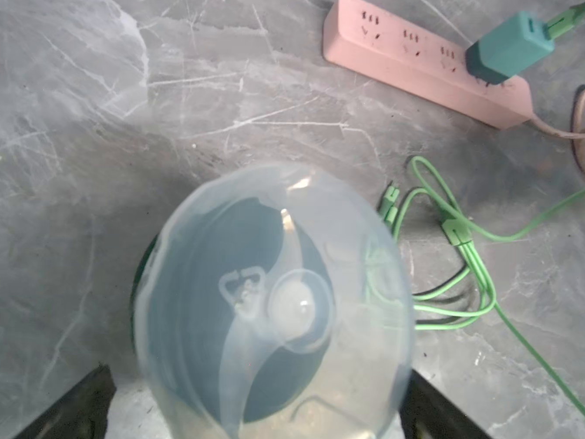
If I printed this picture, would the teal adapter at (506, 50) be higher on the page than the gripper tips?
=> Yes.
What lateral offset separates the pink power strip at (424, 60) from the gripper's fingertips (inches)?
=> Right 6 inches.
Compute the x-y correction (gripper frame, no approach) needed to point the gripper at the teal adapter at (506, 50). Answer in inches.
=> Right 8 inches, up 4 inches.
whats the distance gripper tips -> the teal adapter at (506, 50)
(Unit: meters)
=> 0.31 meters.
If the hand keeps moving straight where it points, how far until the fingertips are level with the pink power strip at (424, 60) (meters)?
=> 0.22 meters.
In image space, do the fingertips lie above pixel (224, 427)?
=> Yes.
